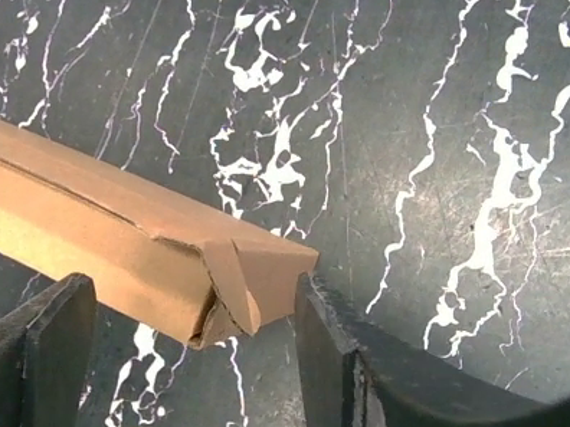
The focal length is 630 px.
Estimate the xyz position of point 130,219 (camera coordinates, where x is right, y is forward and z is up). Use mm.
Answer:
(-43, 170, -2)

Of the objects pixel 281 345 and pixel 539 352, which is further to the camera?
pixel 281 345

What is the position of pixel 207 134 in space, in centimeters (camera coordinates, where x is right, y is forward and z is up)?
(-3.9, 31.2, 4.0)

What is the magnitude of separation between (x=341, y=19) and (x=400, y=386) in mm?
252

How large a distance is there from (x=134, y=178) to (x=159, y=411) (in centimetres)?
11.5

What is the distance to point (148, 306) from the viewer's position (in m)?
0.172

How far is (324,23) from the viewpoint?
30.5cm

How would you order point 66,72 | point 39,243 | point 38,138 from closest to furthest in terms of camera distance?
point 39,243
point 38,138
point 66,72

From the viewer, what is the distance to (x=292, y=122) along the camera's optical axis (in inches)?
11.97

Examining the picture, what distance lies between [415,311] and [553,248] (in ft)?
0.208

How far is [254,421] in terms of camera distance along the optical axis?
0.963 feet

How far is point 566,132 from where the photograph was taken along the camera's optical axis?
279 millimetres

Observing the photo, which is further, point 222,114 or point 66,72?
point 66,72

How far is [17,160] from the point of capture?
0.612 ft

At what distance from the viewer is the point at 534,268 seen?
0.276 metres

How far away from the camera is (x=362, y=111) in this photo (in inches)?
11.72

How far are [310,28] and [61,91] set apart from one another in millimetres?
139

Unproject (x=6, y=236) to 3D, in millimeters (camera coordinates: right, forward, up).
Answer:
(-86, 184, -7)

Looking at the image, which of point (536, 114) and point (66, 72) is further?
point (66, 72)

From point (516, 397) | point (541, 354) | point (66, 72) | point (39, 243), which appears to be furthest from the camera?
point (66, 72)

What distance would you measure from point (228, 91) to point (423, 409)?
0.858 feet

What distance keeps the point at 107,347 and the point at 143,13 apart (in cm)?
17.6

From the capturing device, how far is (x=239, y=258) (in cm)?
17.3
